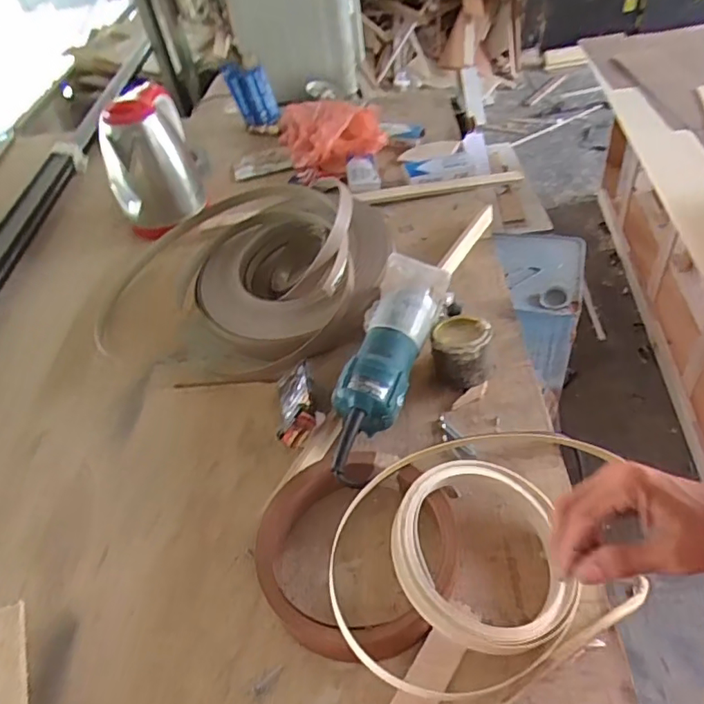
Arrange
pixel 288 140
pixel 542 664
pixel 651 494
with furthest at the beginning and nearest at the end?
pixel 288 140 → pixel 542 664 → pixel 651 494

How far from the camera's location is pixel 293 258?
851 mm

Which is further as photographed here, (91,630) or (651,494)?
(91,630)

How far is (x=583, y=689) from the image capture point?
1.436 feet

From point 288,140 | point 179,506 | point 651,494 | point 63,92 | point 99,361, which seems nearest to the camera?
point 651,494

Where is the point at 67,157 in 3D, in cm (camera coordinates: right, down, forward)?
(-61.4, -42.0, 117.2)

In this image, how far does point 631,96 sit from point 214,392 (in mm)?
1384

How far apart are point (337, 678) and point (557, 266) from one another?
808 mm

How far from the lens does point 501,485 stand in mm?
529

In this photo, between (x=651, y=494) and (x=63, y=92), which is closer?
(x=651, y=494)

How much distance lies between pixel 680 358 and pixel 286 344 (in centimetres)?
135.2

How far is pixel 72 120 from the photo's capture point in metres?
1.906

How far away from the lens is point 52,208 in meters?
1.132

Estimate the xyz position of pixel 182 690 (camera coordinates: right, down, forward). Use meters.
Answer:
(-0.148, 0.295, 0.473)

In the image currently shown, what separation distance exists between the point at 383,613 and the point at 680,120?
1.363m

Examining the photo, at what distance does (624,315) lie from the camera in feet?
5.673

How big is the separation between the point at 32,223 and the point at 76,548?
2.477ft

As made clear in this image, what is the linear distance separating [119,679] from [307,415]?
29.7cm

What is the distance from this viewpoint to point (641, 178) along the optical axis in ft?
6.569

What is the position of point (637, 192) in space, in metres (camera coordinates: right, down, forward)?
(1.073, -0.598, 2.039)

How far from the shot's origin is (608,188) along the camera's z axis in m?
2.053

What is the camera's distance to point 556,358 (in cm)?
101.0

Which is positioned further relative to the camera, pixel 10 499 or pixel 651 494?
pixel 10 499
